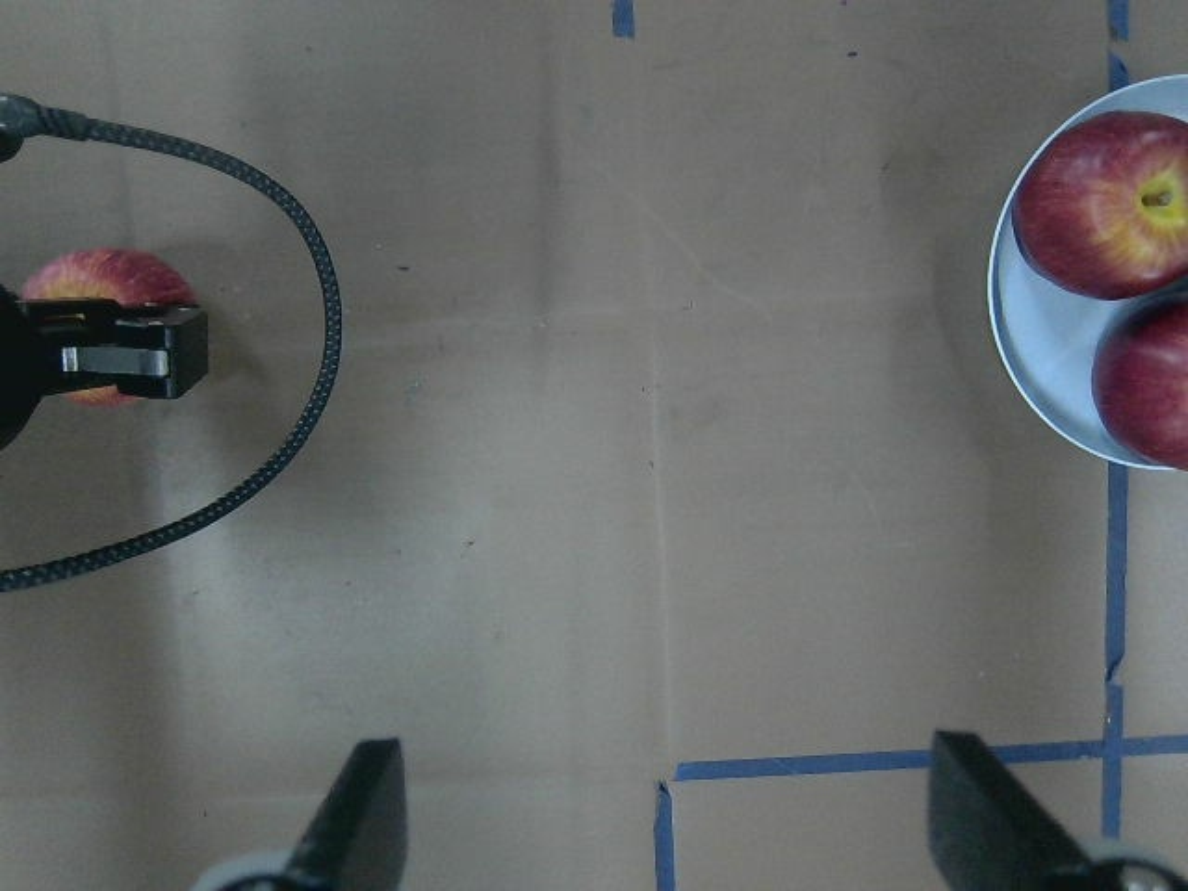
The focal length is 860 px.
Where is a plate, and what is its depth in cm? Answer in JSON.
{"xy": [1049, 329], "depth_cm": 41.7}
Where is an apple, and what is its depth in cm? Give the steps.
Pixel: (1099, 214)
Edges: (1099, 116), (1099, 297)
Size in the image = 297 − 116 = 181 px
Real size ≈ 7.6 cm
Depth = focal length × real size ÷ size in the image = 860 × 7.6 ÷ 181 = 36.1 cm
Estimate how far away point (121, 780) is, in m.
0.455
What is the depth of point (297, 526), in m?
0.441
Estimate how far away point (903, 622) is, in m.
0.441
